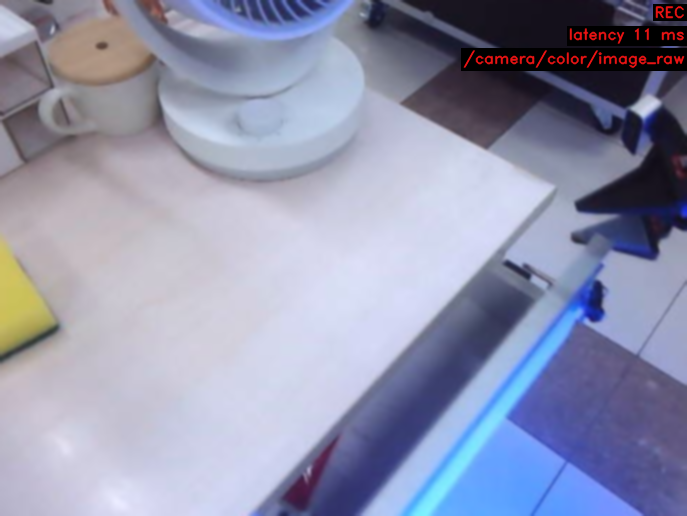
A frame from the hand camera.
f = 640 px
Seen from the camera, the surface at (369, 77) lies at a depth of 199.7 cm.
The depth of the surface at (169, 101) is 62.5 cm.
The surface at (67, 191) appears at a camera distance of 62.0 cm.
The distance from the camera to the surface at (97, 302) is 54.0 cm.
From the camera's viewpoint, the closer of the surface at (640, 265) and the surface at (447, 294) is the surface at (447, 294).
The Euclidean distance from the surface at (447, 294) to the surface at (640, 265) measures 120.5 cm.
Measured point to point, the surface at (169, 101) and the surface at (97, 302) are 20.8 cm apart.
